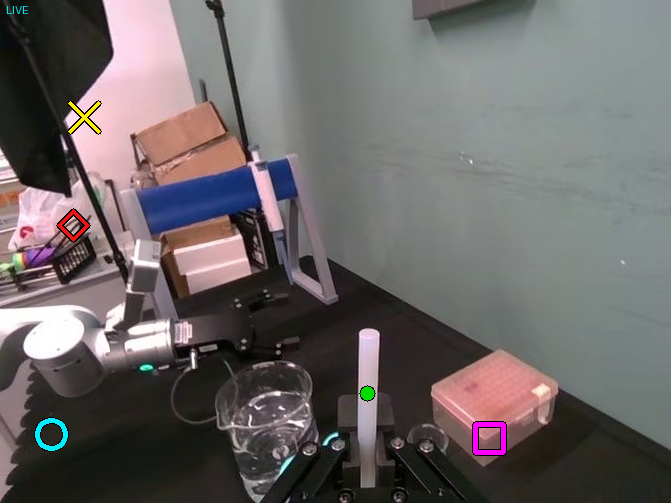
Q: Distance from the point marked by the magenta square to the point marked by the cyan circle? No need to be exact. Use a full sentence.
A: A straight line from the point marked by the cyan circle to the point marked by the magenta square would be 566 mm long.
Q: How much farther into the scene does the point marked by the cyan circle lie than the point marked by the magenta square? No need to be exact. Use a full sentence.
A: With the point marked by the magenta square set to zero depth, the point marked by the cyan circle sits at 144 mm.
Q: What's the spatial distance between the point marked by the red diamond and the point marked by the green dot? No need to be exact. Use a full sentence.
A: The actual distance between the point marked by the red diamond and the point marked by the green dot is close to 1467 mm.
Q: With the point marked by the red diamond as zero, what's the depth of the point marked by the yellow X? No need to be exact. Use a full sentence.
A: The distance from the camera to the point marked by the yellow X exceeds that to the point marked by the red diamond by 974 mm.
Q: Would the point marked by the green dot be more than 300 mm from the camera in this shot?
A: no
